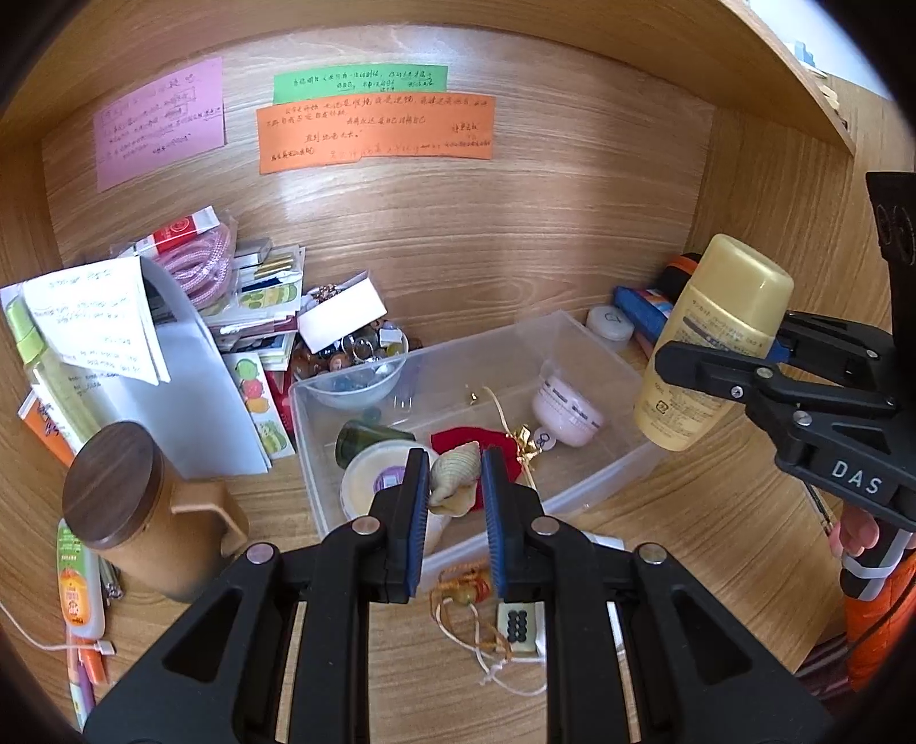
Can I get the width of the pink round jar, in millimeters? No need to be exact. Tell me briefly.
Answer:
Around 37 mm across.
the small cream spiral seashell or the wooden bench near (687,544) nearer to camera
Use a full sentence.
Answer:
The small cream spiral seashell is closer to the camera.
distance from camera to the bottle, in millimeters? No need to be exact. Tell me briefly.
Answer:
Its depth is about 100 mm.
